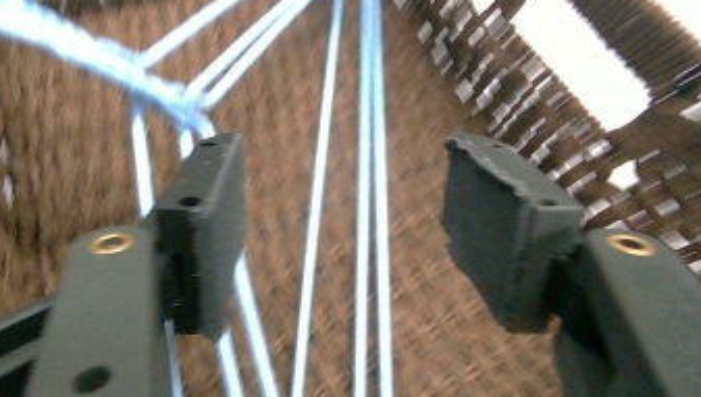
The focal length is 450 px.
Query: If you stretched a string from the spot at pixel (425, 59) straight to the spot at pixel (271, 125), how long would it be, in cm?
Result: 11.4 cm.
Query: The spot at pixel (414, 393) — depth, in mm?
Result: 196 mm.
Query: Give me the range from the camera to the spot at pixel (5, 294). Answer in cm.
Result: 14.8 cm.
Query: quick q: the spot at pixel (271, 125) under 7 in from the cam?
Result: No.
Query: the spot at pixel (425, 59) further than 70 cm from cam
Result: No.
